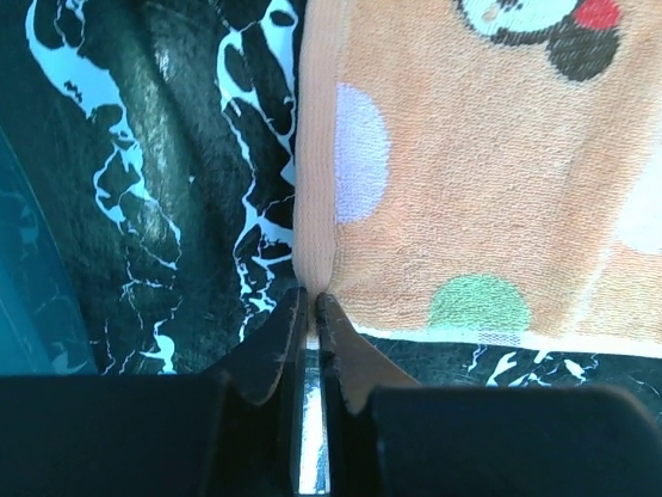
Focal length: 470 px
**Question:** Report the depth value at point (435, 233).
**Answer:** 16.9 centimetres

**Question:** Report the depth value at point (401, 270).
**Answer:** 17.4 centimetres

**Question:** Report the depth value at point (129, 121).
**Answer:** 14.4 centimetres

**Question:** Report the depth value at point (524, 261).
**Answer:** 17.6 centimetres

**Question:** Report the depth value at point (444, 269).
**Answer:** 17.5 centimetres

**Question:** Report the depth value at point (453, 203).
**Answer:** 16.6 centimetres

